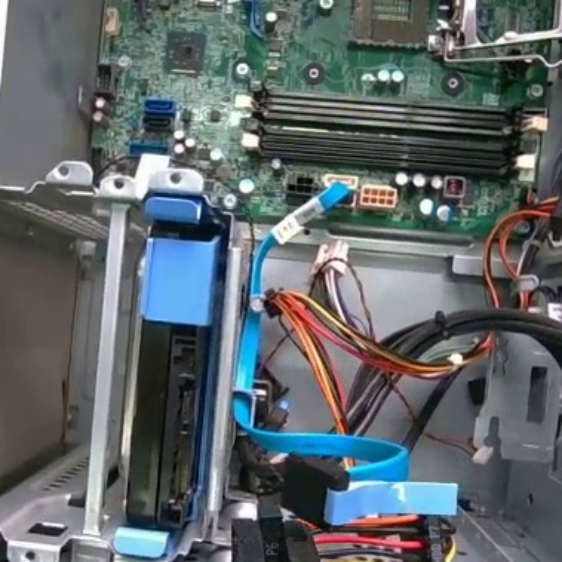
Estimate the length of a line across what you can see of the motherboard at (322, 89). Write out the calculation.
True span ≈ 24.6 cm
Opposite edges: (98, 77), (545, 101)
Span in pixels = √((545 - 98)² + (101 - 77)²) = 448 px
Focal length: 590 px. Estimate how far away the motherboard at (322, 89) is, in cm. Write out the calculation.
Distance from the camera = focal length · true span / span in pixels = 590 · 24.6 / 448 = 32.4 cm
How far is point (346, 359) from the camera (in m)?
0.33
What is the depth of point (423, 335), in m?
0.28
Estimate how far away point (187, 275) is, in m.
0.19
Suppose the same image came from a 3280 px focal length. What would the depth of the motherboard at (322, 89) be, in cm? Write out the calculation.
Distance from the camera = focal length · true span / span in pixels = 3280 · 24.6 / 448 = 180.1 cm
